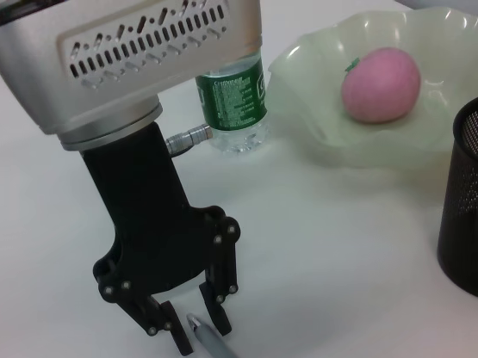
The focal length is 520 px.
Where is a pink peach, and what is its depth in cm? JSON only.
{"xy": [381, 84], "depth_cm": 43.5}
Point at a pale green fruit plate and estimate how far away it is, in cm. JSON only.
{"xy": [314, 112], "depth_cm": 49.2}
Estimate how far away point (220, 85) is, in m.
0.43
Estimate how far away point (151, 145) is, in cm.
22.8
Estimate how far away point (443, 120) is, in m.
0.45
